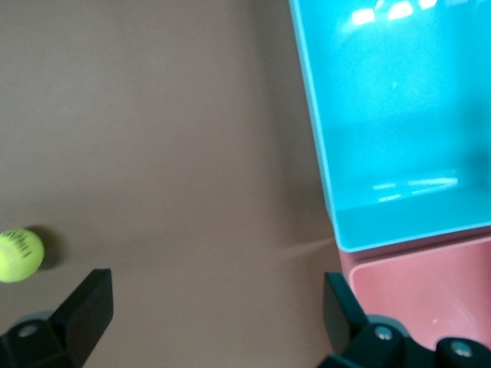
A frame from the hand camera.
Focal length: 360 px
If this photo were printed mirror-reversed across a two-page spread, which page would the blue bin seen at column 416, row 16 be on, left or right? Left.
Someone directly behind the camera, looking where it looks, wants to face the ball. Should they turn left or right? Left.
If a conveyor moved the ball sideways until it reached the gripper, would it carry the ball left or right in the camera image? Right.
